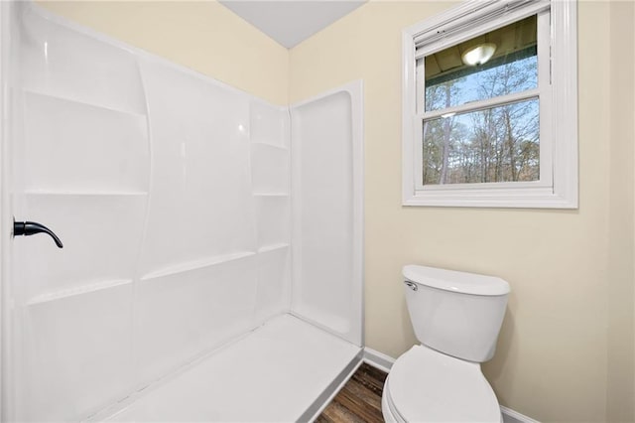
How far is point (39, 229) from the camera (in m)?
0.715
